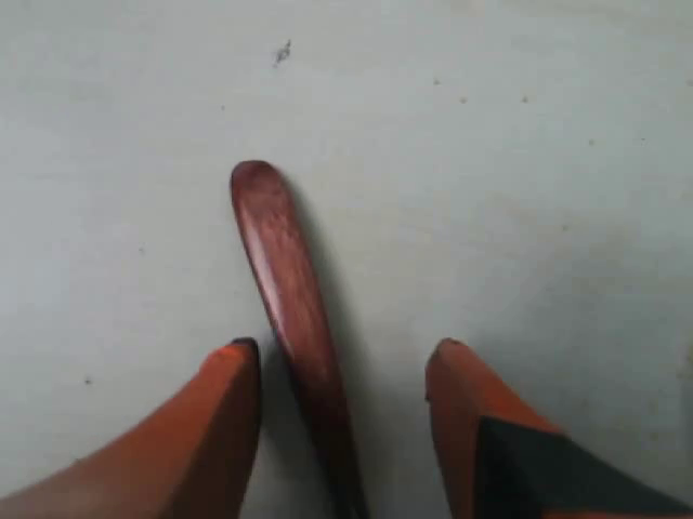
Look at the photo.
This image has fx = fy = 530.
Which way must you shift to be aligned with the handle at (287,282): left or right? Left
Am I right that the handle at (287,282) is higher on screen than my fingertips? Yes
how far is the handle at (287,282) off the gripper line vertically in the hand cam Up: 1.9 centimeters
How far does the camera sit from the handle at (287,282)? 12.1 centimeters
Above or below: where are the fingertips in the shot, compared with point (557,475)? Above
